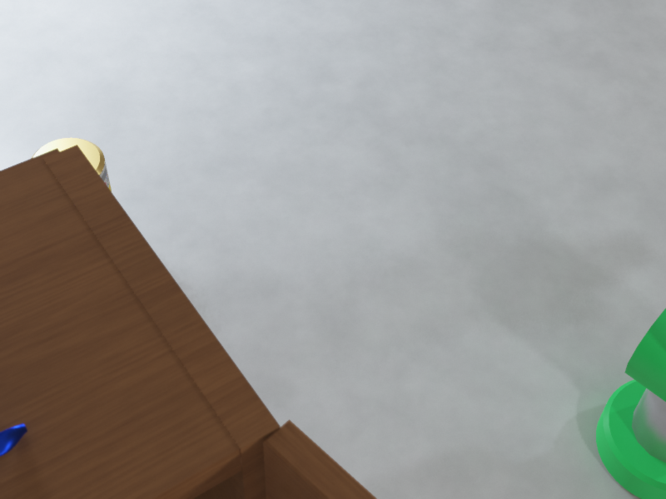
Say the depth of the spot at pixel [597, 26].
about 1.285 m
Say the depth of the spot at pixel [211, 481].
about 0.370 m
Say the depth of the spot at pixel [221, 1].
about 1.296 m
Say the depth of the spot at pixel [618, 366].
about 0.934 m
